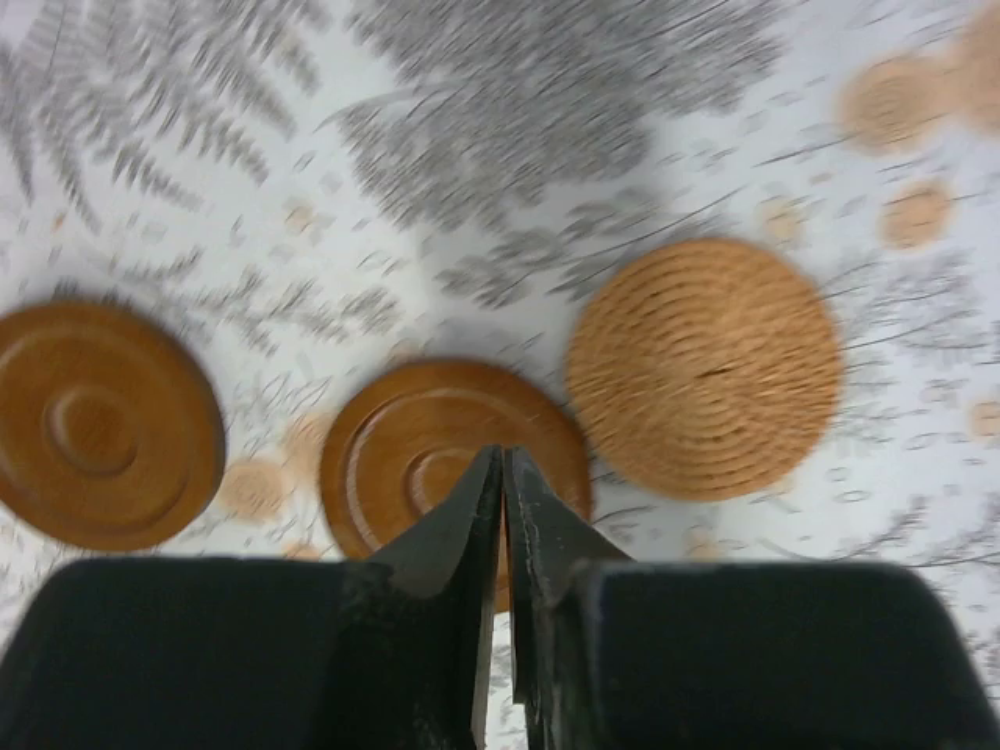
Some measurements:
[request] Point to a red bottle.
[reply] I don't see any red bottle in this image.
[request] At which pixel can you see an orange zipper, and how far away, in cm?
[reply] No orange zipper in view, so I can't say.
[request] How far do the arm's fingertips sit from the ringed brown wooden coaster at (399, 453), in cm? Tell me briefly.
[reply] Looks like 10.0 centimeters.
